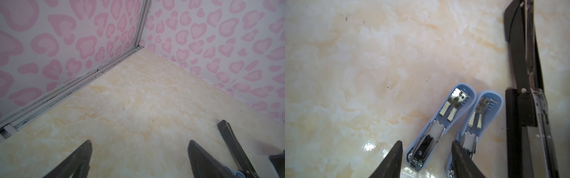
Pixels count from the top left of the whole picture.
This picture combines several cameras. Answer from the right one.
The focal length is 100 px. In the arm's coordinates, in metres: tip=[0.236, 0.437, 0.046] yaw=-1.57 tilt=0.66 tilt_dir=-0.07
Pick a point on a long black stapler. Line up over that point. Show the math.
Long black stapler: pixel (526, 107)
Spot straight below the gripper: (424, 139)
Offset right in the picture: about 0.126 m
Offset up in the picture: about 0.033 m
Picture right, in the arm's axes = (cos(yaw), sin(yaw)) = (cos(-1.57), sin(-1.57)) = (0.001, -1.000)
Picture up, in the arm's axes = (-sin(yaw), cos(yaw)) = (1.000, 0.001)
Move = offset right * picture right + offset up * picture up = 0.126 * (0.001, -1.000) + 0.033 * (1.000, 0.001) = (0.033, -0.126) m
Goal = tip + move = (0.236, 0.437) + (0.033, -0.126) = (0.269, 0.311) m
Distance to move = sqrt(0.033^2 + (-0.126)^2) = 0.130 m
Lined up already (within 0.02 m)? 0.130 >= 0.02, so no
